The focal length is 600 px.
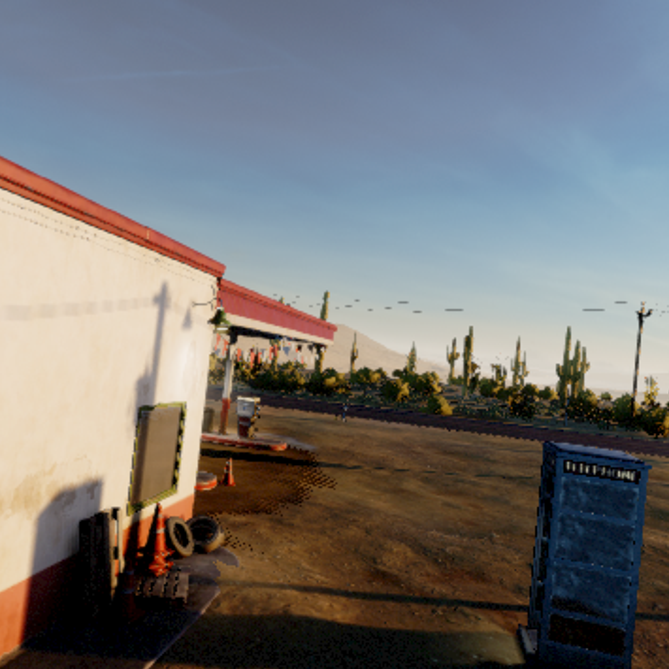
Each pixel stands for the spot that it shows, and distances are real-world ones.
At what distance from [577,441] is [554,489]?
85.5 ft

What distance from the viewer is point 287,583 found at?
30.7 ft

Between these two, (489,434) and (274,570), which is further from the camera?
(489,434)

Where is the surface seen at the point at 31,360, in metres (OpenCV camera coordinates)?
(-3.20, 0.29, 5.96)

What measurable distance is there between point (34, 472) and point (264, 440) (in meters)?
16.4

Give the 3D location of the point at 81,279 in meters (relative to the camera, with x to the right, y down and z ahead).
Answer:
(-2.98, -0.63, 6.73)

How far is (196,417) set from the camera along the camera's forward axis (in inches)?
422

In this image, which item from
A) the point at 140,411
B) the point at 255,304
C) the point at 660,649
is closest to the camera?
the point at 140,411

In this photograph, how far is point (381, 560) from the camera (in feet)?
36.6

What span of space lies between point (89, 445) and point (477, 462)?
1871cm

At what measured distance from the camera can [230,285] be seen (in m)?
11.6

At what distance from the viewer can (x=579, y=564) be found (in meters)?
7.80

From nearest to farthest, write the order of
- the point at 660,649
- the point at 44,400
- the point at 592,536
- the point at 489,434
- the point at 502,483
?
the point at 44,400 < the point at 592,536 < the point at 660,649 < the point at 502,483 < the point at 489,434

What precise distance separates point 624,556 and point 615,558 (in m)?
0.10

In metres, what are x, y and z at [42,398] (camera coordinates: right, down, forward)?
(-3.20, 0.71, 6.21)

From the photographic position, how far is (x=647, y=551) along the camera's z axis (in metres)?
14.1

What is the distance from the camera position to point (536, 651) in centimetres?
799

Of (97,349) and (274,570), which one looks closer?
(97,349)

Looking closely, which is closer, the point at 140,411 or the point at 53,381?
the point at 53,381

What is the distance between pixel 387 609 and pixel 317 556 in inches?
82.4

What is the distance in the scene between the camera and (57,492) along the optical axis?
667 centimetres

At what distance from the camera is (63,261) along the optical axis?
6334mm

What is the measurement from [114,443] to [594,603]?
6.29 metres
